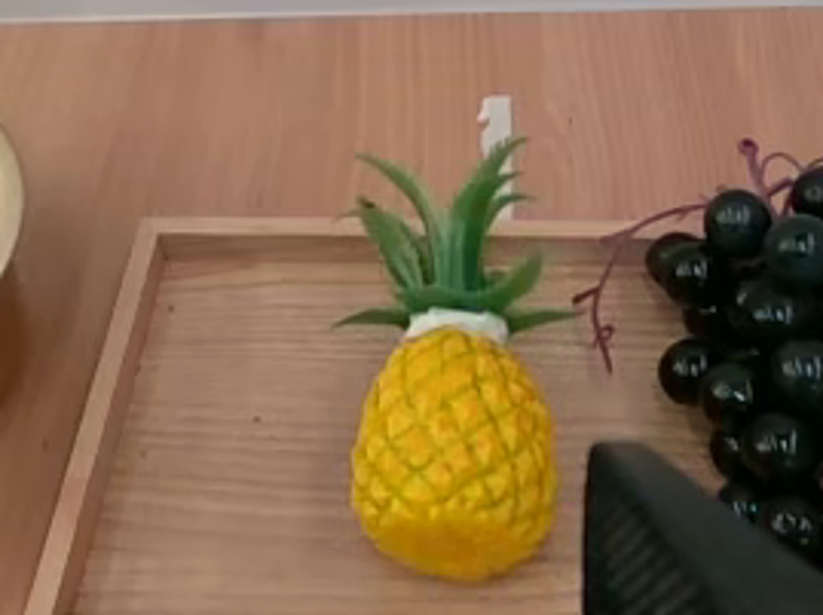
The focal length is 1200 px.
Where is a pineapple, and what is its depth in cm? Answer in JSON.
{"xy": [457, 442], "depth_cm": 31.4}
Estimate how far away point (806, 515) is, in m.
0.316
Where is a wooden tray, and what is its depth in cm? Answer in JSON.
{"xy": [206, 558], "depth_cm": 35.8}
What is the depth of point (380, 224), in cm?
37.6
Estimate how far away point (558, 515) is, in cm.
35.8
